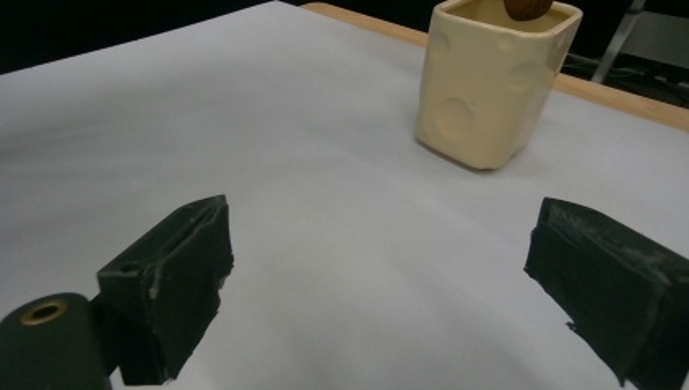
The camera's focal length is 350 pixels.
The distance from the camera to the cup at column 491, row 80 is 0.229 metres.
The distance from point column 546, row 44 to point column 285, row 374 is 0.238 metres.
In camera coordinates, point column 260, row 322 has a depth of 0.194 metres.
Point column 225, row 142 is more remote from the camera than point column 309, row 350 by 0.129 metres.
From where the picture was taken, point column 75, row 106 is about 0.356 metres away.
